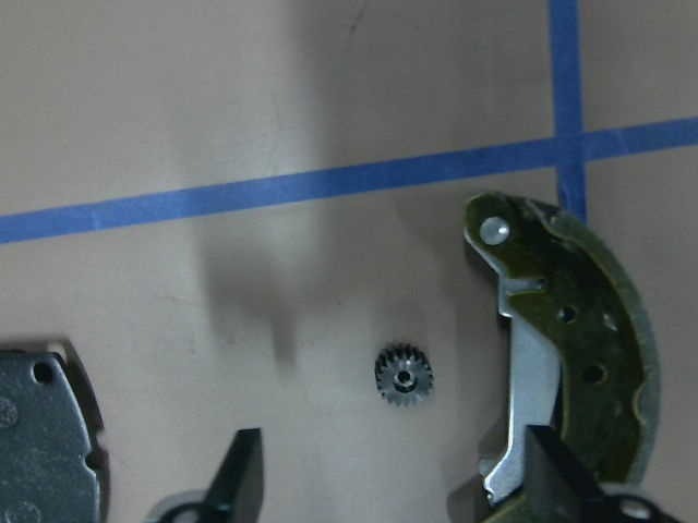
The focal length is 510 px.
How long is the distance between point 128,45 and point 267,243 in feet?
0.264

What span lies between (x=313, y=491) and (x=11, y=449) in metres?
0.119

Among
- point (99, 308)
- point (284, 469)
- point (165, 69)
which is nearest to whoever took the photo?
point (165, 69)

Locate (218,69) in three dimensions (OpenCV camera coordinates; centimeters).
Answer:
(-4.7, -6.5, 17.2)

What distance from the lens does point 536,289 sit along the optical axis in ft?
0.568

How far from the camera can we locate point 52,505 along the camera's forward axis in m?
0.199

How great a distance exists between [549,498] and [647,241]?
0.117m

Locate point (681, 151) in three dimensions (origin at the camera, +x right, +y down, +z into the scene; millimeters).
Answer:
(117, -40, 185)

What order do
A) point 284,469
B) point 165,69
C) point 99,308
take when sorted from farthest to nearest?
1. point 284,469
2. point 99,308
3. point 165,69

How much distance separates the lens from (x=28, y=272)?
7.39 inches

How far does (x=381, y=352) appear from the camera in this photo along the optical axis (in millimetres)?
203

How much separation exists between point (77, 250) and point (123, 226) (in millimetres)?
20

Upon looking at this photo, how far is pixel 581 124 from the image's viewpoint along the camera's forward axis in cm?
18.1

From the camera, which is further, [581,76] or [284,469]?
[284,469]

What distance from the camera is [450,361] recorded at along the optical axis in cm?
20.5

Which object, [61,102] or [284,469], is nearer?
[61,102]

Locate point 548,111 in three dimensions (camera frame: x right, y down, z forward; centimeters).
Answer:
(6.7, -5.3, 18.0)

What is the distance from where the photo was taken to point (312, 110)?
17.8cm

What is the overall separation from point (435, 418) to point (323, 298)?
7.0 centimetres

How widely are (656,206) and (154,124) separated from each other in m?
0.184

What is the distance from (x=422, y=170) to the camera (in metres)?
0.183

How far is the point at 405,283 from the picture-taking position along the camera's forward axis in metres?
0.196
